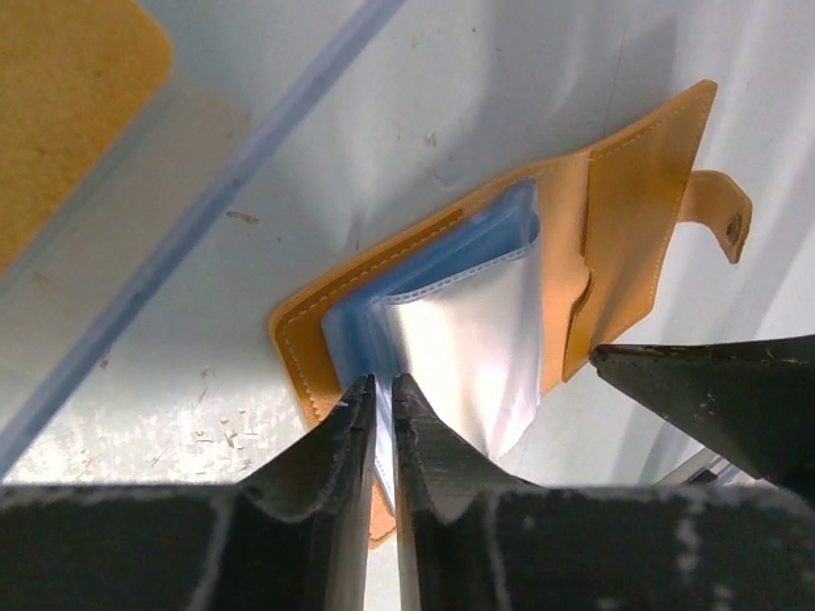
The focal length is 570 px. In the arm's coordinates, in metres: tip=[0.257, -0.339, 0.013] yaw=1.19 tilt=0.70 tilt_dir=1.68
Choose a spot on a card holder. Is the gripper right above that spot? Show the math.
Card holder: pixel (622, 187)
Where the gripper would land: (359, 372)
Gap right in the picture ~ 0.096 m
Gap up in the picture ~ 0.034 m
Picture right, in the arm's axes = (cos(yaw), sin(yaw)) = (cos(1.19), sin(1.19)) = (0.372, 0.928)
Picture up, in the arm's axes = (-sin(yaw), cos(yaw)) = (-0.928, 0.372)
Move = gap right * picture right + gap up * picture up = 0.096 * (0.372, 0.928) + 0.034 * (-0.928, 0.372) = (0.004, 0.102) m
New position = tip + move = (0.257, -0.339) + (0.004, 0.102) = (0.261, -0.237) m
Distance to move = sqrt(0.004**2 + 0.102**2) = 0.102 m
Lined up (within 0.02 m)? 0.102 >= 0.02, so no
